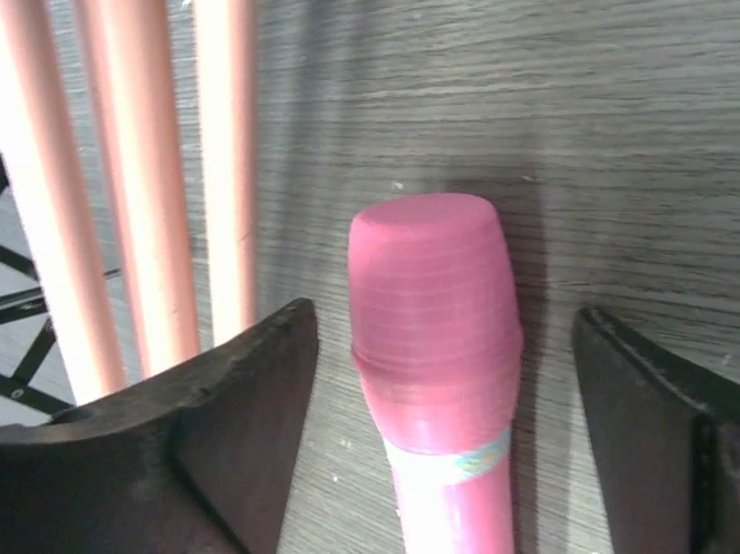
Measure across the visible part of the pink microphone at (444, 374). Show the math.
Real span ~ 4.0 cm
Opposite edges: (362, 380), (520, 370)
Apparent span = sqrt((520 - 362)**2 + (380 - 370)**2) = 158 px
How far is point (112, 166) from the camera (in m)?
0.132
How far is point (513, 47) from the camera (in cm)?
14.2
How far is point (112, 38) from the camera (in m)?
0.115
